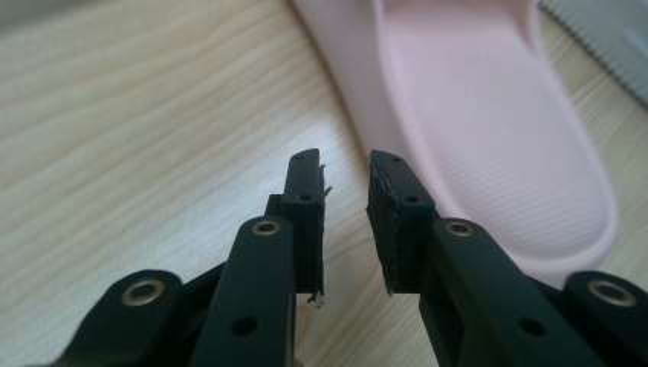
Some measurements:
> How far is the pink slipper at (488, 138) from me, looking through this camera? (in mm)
Approx. 121 millimeters
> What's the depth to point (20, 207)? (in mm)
Approx. 113 millimeters
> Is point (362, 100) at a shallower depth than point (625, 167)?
Yes
